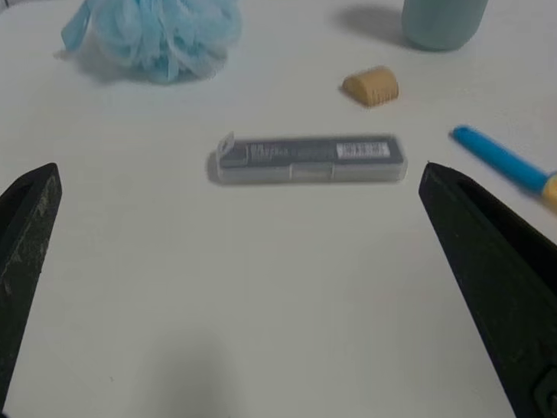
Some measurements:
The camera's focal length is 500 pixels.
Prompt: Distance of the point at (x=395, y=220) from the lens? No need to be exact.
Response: Maybe 32 cm.

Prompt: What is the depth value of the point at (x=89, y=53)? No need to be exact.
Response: Estimated at 46 cm.

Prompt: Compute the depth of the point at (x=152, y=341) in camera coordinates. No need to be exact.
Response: Its depth is about 25 cm.

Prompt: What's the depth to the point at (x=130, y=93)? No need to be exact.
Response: 41 cm or so.

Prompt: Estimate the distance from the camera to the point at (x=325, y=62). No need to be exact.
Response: The depth is 45 cm.

